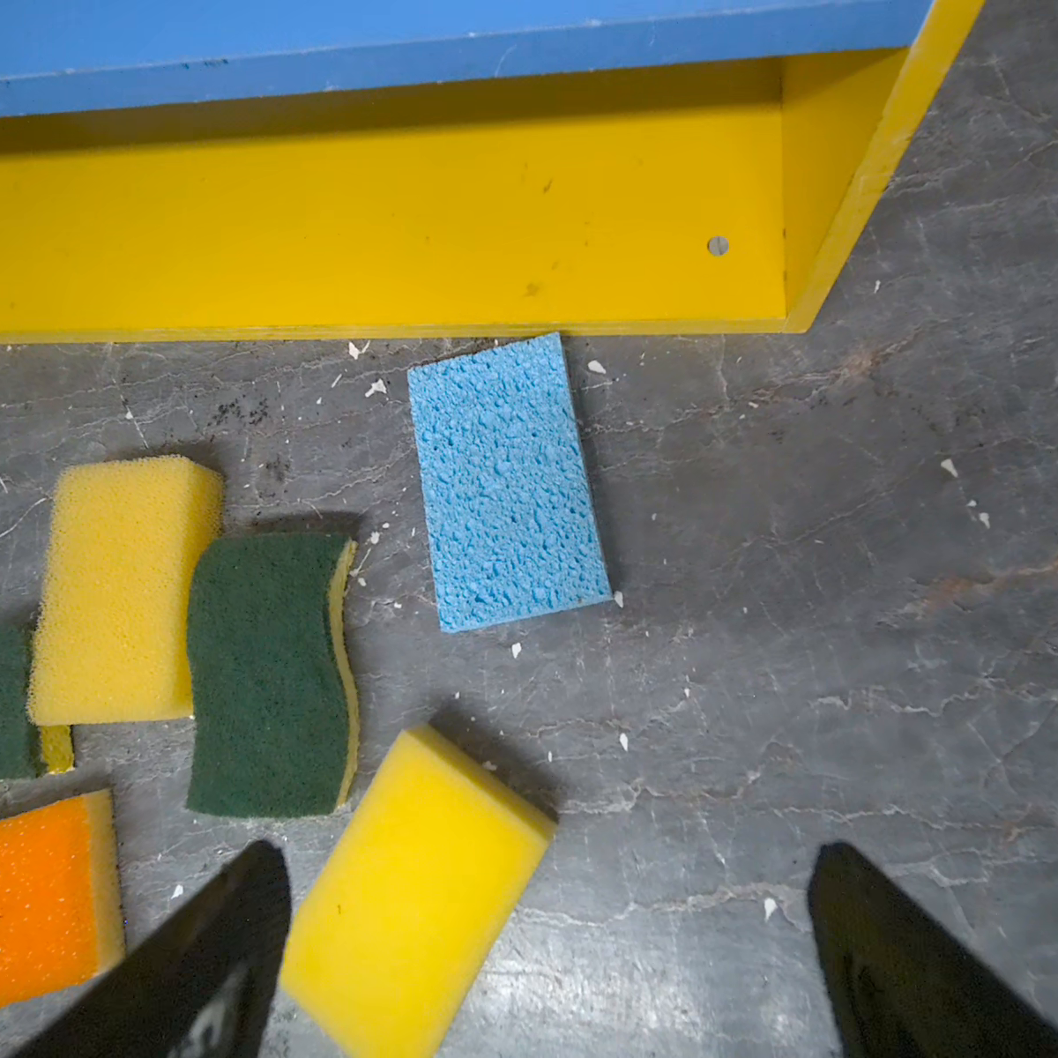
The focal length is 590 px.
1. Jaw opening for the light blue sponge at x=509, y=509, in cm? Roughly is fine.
Best guess: 7 cm.
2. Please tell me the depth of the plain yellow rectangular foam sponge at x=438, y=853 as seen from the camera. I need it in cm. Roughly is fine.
Looks like 23 cm.
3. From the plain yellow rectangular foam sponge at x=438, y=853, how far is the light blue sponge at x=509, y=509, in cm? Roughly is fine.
About 13 cm.
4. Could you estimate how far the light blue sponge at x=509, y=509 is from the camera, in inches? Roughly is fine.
I'd say 11 in.
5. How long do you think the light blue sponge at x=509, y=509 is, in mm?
Roughly 118 mm.
